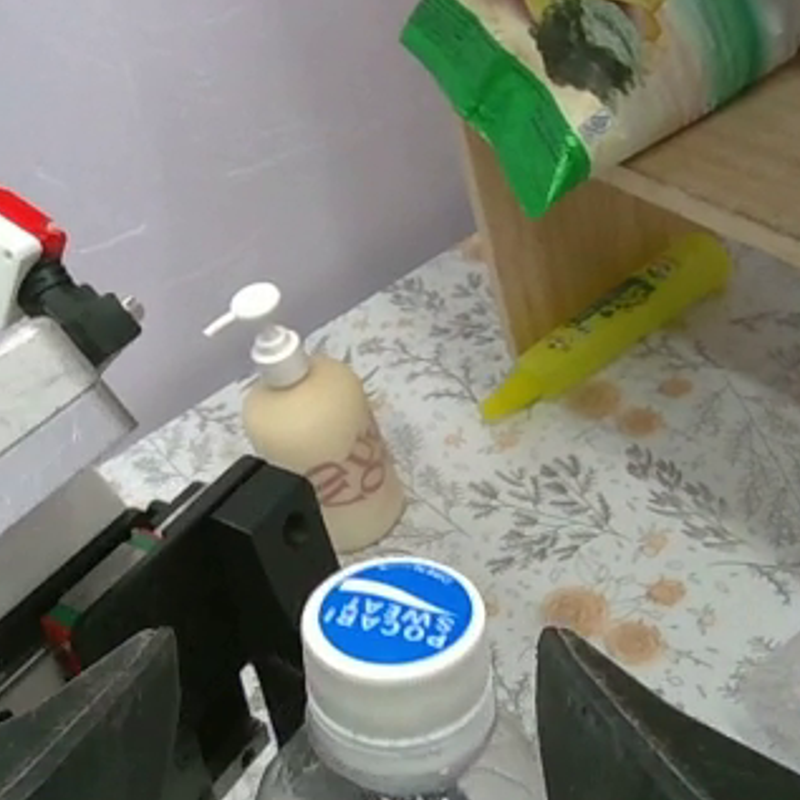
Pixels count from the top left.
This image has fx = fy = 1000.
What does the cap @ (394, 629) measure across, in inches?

It measures about 1.1in.

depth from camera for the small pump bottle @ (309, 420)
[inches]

It's about 23.2in away.

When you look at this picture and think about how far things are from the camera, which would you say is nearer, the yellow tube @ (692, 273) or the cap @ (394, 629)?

Should be the cap.

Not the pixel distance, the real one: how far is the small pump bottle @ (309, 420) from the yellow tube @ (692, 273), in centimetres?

Just about 31.3cm.

